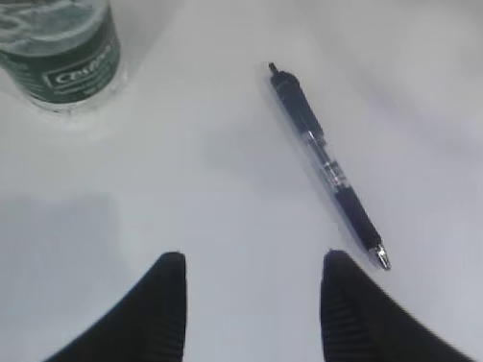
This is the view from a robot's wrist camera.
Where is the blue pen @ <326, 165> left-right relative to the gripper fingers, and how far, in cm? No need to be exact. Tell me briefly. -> Should be 5 cm to the right.
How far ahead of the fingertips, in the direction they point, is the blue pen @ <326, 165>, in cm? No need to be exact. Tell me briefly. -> About 17 cm, forward only.
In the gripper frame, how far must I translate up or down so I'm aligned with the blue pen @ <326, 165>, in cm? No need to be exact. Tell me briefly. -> It's 3 cm down.
